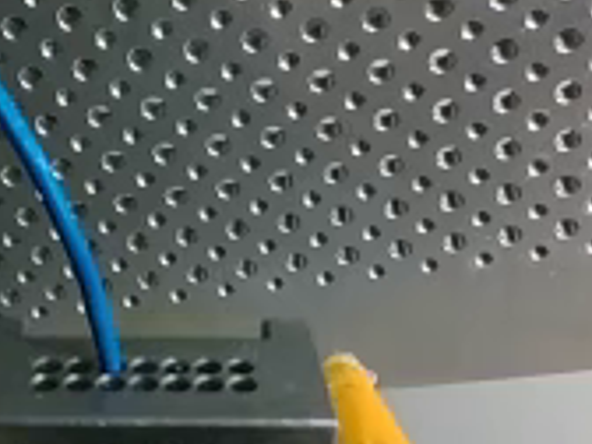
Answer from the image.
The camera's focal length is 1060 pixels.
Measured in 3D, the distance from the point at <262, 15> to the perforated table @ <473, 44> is 7.1 cm.
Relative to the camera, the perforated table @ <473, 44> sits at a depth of 36.9 cm.
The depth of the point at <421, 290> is 43.5 cm.
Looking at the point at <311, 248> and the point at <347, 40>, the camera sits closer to the point at <347, 40>.
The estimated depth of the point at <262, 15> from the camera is 35.8 cm.
